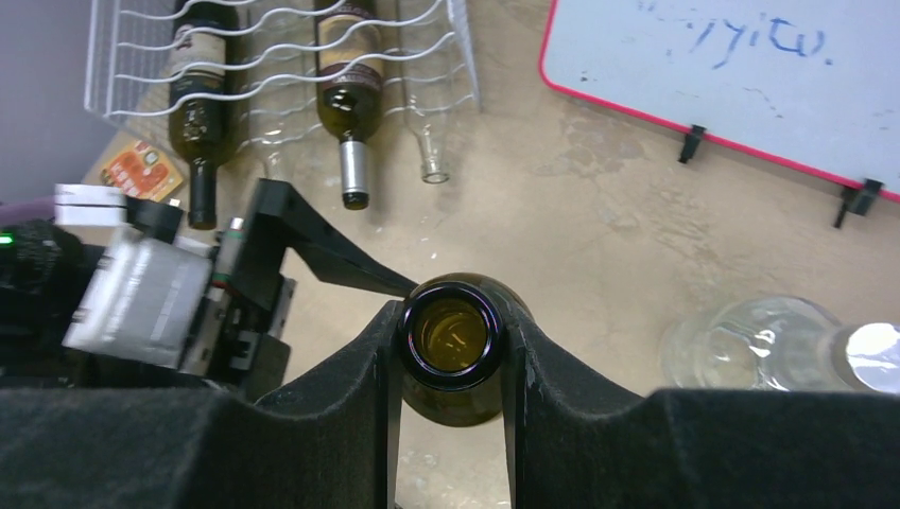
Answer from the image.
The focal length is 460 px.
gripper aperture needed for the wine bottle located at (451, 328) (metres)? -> 0.027 metres
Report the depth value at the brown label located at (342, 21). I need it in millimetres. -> 494 millimetres
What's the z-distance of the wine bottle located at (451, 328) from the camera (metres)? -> 0.120 metres
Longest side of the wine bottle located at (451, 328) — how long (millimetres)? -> 44 millimetres
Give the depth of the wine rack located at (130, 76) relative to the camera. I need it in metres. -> 0.481 metres
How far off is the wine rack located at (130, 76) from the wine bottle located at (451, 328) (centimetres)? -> 54.4 centimetres
